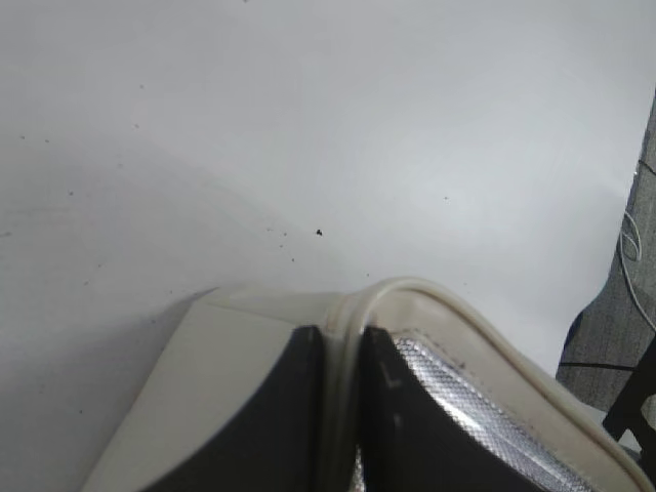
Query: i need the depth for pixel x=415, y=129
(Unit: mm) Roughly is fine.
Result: 304 mm
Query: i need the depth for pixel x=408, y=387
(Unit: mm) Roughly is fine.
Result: 89 mm
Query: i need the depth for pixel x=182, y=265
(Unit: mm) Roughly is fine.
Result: 238 mm
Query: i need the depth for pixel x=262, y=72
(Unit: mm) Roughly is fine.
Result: 264 mm
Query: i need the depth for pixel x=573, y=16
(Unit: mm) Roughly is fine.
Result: 375 mm
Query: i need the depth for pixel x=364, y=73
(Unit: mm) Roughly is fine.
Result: 292 mm
